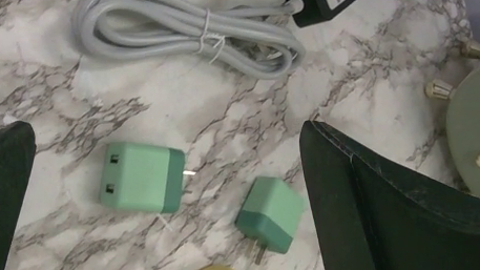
If the green plug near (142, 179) were pushed directly toward the centre of the photo, which way would it move in the image, left or right?
A) right
B) left
Answer: A
If an object at the centre and the green plug were listed from right to left, would the green plug be listed after or before the centre object?
A) before
B) after
Answer: B
